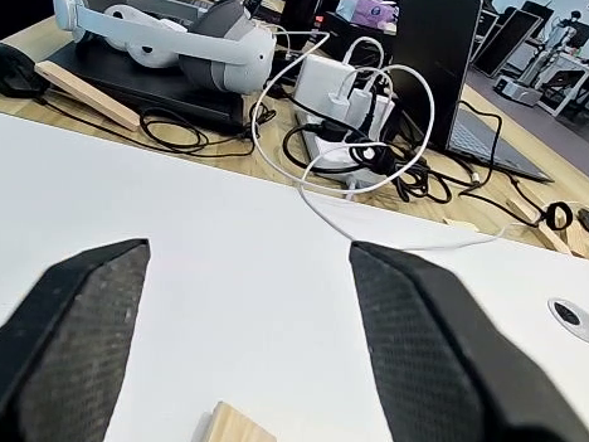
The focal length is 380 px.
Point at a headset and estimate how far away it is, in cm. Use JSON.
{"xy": [223, 53], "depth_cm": 46.5}
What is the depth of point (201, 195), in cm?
35.4
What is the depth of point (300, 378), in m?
0.24
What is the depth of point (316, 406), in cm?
23.1
